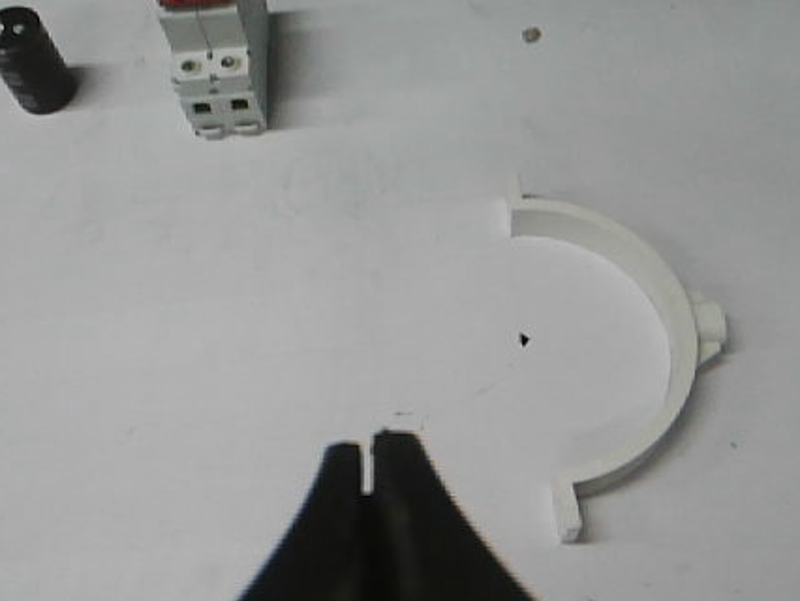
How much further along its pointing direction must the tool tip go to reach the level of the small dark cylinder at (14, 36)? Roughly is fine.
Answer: 33 centimeters.
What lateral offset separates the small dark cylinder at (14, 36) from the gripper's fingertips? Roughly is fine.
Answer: Left by 16 centimeters.
